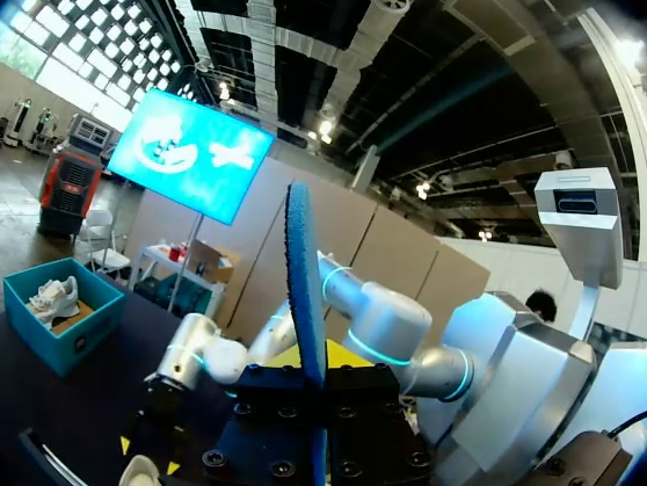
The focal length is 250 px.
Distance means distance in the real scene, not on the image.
As the crow flies, point 449,224 to point 421,188 is 1.74 m.
Seen from the camera, point 449,224 lies at a depth of 8.22 m.
Subtracting the depth of point 266,241 from that of point 421,188 gives 5.77 m.
Along the camera's viewing axis, point 385,219 is 2.24 m out.
In the real scene, point 385,219 and point 402,178 are separated by 6.63 m, point to point.
Comparing point 234,146 and point 402,178, the more distant object is point 402,178.
